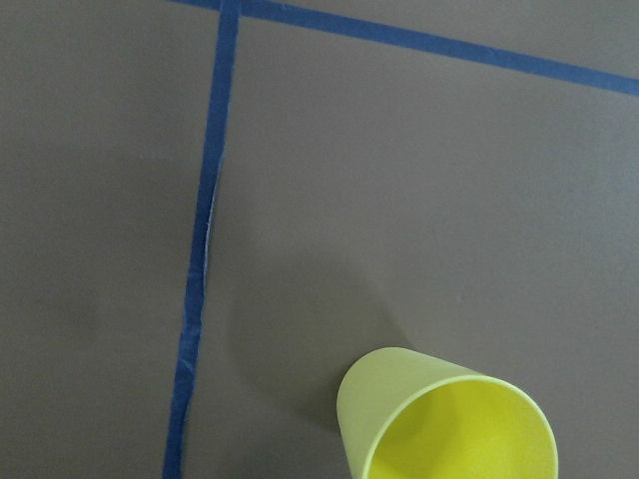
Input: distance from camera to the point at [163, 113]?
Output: The point at [163, 113] lies at roughly 22.2 cm from the camera.
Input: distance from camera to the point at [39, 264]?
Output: The point at [39, 264] lies at roughly 21.3 cm from the camera.
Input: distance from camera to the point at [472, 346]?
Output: The point at [472, 346] lies at roughly 25.4 cm from the camera.
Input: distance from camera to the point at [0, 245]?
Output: The point at [0, 245] lies at roughly 20.9 cm from the camera.
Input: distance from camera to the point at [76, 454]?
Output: The point at [76, 454] lies at roughly 21.7 cm from the camera.
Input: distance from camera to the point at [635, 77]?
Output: The point at [635, 77] lies at roughly 27.0 cm from the camera.
